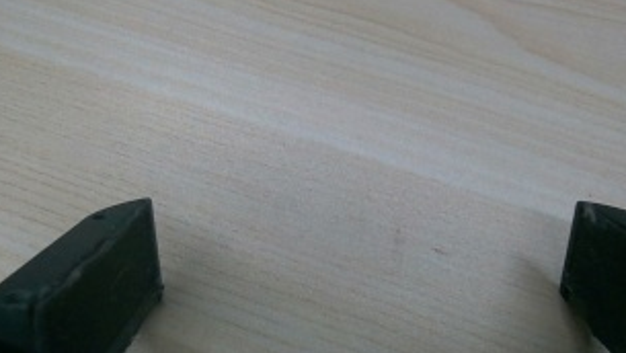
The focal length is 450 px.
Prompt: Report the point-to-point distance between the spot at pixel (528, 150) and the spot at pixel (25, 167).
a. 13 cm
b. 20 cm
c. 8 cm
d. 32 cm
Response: a

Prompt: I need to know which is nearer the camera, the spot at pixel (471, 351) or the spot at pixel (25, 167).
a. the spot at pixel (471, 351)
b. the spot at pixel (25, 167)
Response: a

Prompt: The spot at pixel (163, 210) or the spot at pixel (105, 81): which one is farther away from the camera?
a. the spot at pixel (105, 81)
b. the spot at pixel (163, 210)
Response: a

